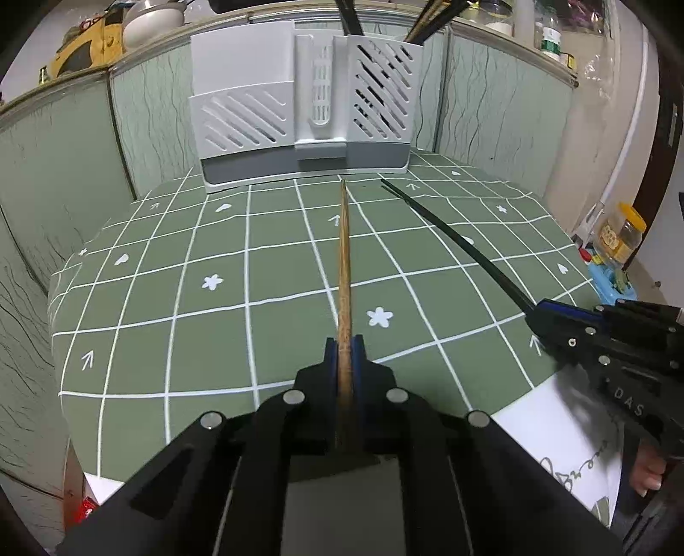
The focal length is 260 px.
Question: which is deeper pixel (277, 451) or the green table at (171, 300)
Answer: the green table at (171, 300)

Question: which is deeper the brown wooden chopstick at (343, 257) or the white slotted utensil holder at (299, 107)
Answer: the white slotted utensil holder

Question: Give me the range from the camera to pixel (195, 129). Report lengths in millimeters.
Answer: roughly 196 mm

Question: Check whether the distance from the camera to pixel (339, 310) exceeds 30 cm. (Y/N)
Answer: N

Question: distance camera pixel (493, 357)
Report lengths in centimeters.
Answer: roughly 12.6 cm

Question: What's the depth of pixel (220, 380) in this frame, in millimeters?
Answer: roughly 113 mm

